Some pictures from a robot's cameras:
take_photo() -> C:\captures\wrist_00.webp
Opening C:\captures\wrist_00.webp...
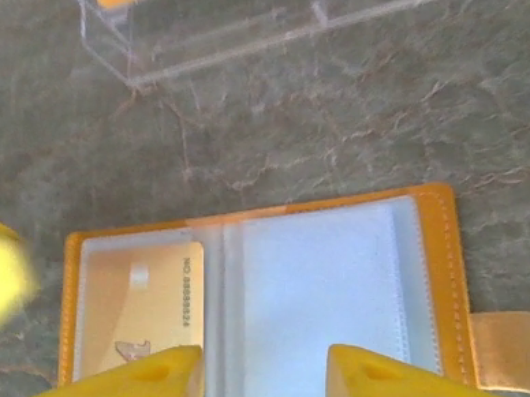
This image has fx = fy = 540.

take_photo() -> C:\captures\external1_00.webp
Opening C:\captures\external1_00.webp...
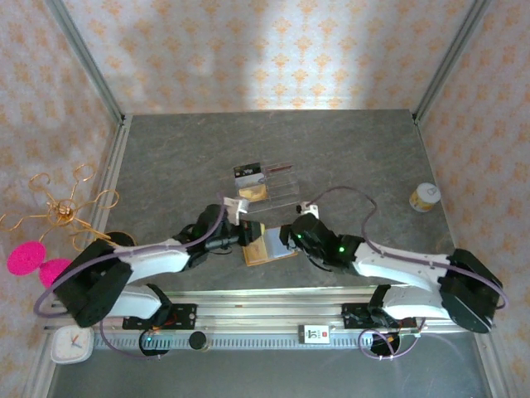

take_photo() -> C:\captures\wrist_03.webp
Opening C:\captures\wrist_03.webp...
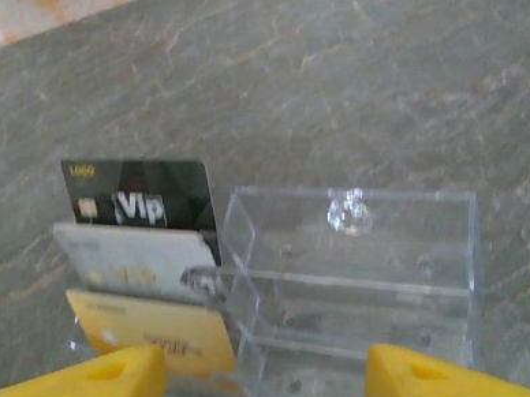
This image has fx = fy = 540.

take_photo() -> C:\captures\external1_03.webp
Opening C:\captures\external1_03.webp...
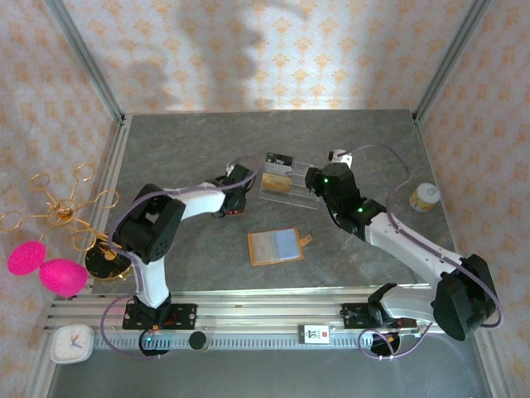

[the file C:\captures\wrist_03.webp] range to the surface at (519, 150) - 12 inches
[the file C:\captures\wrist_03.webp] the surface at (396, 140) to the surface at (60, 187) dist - 10 inches
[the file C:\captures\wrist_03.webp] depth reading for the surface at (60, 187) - 17 inches
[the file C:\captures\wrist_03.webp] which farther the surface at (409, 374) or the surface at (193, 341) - the surface at (193, 341)
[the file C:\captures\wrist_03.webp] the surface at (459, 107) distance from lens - 13 inches
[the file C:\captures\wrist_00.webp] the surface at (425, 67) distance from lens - 7 inches
